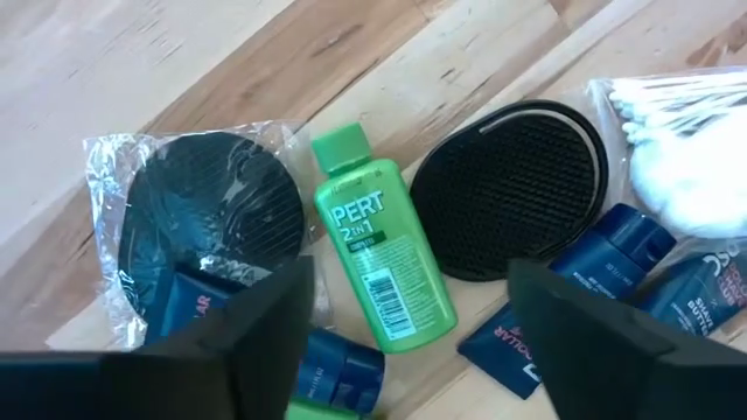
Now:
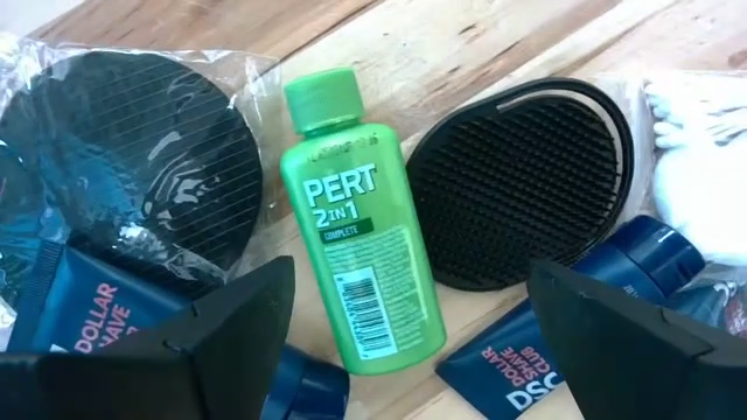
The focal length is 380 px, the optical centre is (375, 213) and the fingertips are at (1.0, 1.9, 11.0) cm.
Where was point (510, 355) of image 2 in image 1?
[519, 332]
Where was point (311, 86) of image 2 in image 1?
[329, 141]
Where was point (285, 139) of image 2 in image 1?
[316, 178]
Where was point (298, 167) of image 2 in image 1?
[325, 199]
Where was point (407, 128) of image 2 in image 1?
[408, 158]
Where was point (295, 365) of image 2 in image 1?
[340, 349]
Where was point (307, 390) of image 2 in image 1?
[351, 367]
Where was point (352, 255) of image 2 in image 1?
[372, 260]
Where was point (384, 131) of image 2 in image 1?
[387, 164]
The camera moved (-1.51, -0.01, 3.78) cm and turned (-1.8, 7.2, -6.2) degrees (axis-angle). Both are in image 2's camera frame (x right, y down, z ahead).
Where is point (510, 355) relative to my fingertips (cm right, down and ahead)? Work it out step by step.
Same point in image 1: (519, 332)
Lens distortion: small
Without the rotation = (519, 332) rotated by (1.8, -7.2, 6.2) degrees = (453, 327)
Shift in x = 453 - 510 = -57 px
Pixels from centre = 453 - 375 = 78 px
Depth = (focal length * move right - pixels from centre * move ahead) / shift = (380 * (-1.51) - 78 * 3.78) / (-57) = (-573.8 - 294.84) / (-57) = -868.64 / (-57) = 15.2 cm
Right of the camera = (x - centre x) * depth / focal length = (510 - 375) * 15.2 / 380 = 5.4 cm
Down from the camera = (y - centre y) * depth / focal length = (355 - 213) * 15.2 / 380 = 5.7 cm
Offset = (right, down, depth) - fingertips = (5.4, 5.7, 15.2) - (1.0, 1.9, 11.0) = (4.4, 3.8, 4.2) cm
Between the fingers? no
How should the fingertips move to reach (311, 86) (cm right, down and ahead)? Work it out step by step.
Same point in image 1: (329, 141)
Lens distortion: small
Without the rotation = (329, 141) rotated by (1.8, -7.2, 6.2) degrees = (288, 119)
Shift in y = 119 - 86 = 33 px
Pixels from centre = 119 - 213 = -94 px
Depth = (focal length * move down - pixels from centre * move ahead) / shift = (380 * (-0.01) - (-94) * 3.78) / 33 = (-3.8 - (-355.32)) / 33 = 351.52 / 33 = 10.7 cm
Right of the camera = (x - centre x) * depth / focal length = (311 - 375) * 10.7 / 380 = -1.8 cm
Down from the camera = (y - centre y) * depth / focal length = (86 - 213) * 10.7 / 380 = -3.6 cm
Offset = (right, down, depth) - fingertips = (-1.8, -3.6, 10.7) - (1.0, 1.9, 11.0) = (-2.8, -5.5, -0.3) cm
Between the fingers? no
